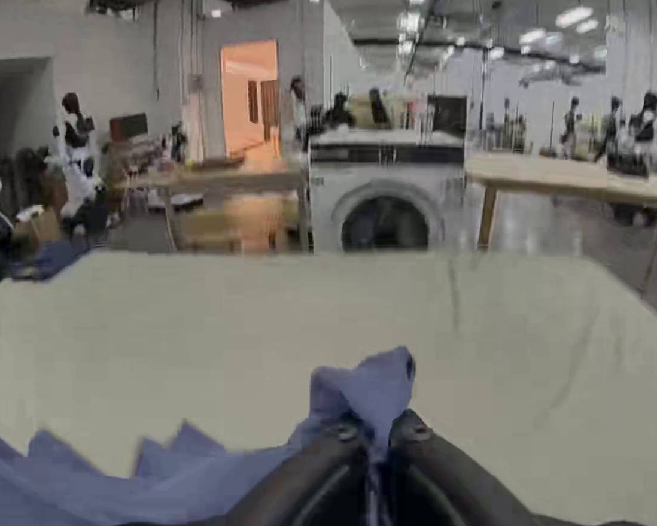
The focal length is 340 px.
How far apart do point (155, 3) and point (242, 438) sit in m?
7.015

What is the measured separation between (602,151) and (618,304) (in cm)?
487.8

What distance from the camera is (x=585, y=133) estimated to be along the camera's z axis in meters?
4.755

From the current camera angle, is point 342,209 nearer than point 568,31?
Yes

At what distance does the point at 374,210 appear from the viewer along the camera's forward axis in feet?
4.262

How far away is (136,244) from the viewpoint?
9.361 ft

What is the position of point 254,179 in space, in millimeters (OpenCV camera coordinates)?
(-326, -358, 1426)

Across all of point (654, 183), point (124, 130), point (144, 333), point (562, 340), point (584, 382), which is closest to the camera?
point (584, 382)

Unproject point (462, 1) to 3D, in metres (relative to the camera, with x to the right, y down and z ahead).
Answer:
(2.685, -5.730, 5.554)

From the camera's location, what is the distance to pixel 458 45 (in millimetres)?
6042

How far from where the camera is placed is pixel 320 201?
1.294m

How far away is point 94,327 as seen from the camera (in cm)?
64.5

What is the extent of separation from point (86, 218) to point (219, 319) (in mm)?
3380

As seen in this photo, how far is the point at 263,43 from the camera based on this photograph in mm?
5387

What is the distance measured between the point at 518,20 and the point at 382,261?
26.264ft

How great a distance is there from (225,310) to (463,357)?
0.478 metres

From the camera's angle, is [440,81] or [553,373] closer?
[553,373]

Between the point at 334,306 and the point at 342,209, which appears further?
the point at 342,209

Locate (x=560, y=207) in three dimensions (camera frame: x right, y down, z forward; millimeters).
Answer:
(2756, -685, 3388)

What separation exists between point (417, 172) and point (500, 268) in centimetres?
54.0

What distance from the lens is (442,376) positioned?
18.87 inches

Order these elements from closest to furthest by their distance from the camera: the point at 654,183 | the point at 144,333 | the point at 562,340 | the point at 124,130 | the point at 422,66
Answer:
the point at 562,340 < the point at 144,333 < the point at 654,183 < the point at 124,130 < the point at 422,66

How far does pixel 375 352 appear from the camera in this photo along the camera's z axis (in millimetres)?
544
